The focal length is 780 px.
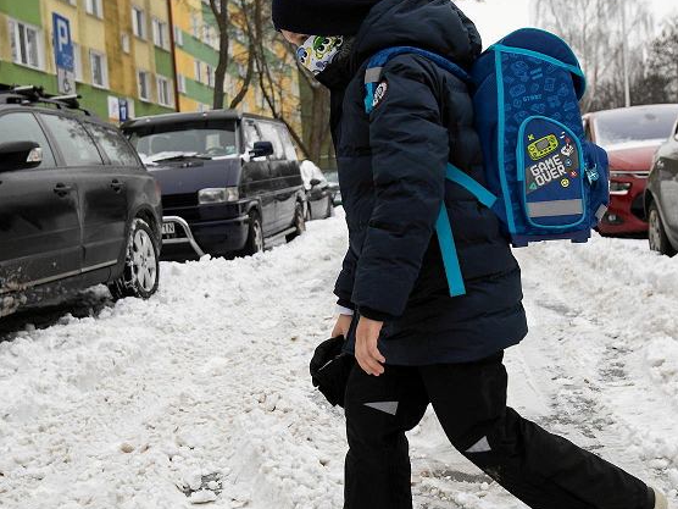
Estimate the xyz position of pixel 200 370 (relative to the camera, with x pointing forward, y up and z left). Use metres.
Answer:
(4.72, -0.70, 0.84)

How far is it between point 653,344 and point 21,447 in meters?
3.37

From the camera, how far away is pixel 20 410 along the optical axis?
3.85 metres

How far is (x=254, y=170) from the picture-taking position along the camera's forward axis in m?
10.3

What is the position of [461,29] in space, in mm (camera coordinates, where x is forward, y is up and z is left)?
(2122, 608, -332)

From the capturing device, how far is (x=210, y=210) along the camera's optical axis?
9367 mm

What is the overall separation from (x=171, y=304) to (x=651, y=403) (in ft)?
13.9

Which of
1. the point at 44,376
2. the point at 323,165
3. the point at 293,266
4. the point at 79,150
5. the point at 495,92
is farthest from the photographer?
the point at 323,165

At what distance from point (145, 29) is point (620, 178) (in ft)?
96.2

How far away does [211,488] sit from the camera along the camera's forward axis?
9.87 ft

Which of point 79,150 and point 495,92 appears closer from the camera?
point 495,92

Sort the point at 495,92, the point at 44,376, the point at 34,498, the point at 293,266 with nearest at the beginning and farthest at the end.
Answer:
the point at 495,92 < the point at 34,498 < the point at 44,376 < the point at 293,266

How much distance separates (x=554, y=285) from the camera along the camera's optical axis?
7079 millimetres

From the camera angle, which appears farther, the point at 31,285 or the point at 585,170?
the point at 31,285

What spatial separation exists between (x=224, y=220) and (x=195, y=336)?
12.5 feet

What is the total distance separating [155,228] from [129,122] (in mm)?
3846

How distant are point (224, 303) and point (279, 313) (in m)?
0.76

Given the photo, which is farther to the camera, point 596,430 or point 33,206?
point 33,206

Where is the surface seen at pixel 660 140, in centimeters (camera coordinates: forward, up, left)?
(1070, 156, -442)

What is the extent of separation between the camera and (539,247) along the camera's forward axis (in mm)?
10138

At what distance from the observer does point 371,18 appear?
2.12 m

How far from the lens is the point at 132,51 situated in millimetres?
32873

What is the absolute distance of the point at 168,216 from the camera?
30.9 feet
